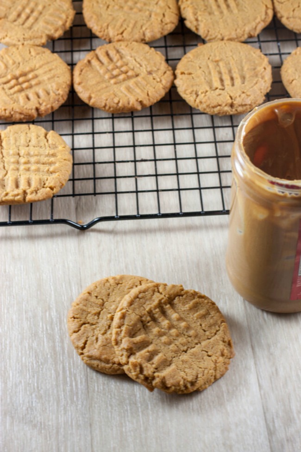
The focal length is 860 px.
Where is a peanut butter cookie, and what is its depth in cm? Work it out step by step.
Pixel: (171, 338)
Edge pixels: (116, 310), (228, 367)
Size in the image = √((228 − 116)² + (367 − 310)²) = 126 px
Actual size ≈ 7.0 cm
Distance from the camera = focal length × actual size ÷ size in the image = 860 × 7.0 ÷ 126 = 47.8 cm
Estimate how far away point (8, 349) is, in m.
0.500
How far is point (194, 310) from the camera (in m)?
0.492
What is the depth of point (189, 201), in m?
0.549
